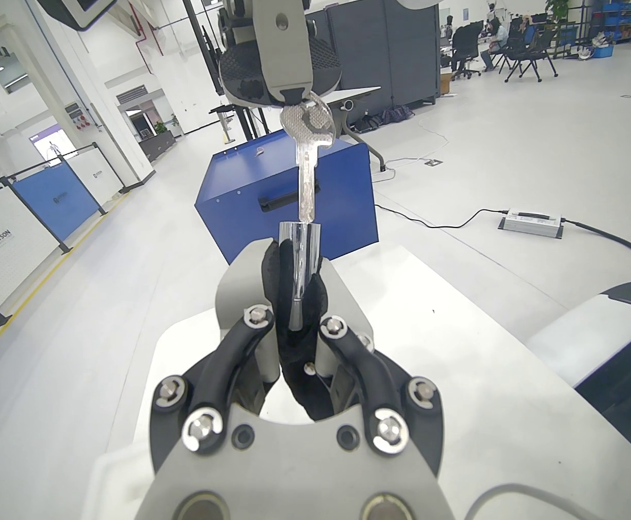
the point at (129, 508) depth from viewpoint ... 9.7 inches.
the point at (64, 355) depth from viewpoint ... 57.3 inches.
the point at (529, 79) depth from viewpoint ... 155.8 inches.
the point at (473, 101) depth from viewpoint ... 146.6 inches.
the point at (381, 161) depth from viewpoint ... 94.9 inches.
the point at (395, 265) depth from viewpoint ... 21.0 inches.
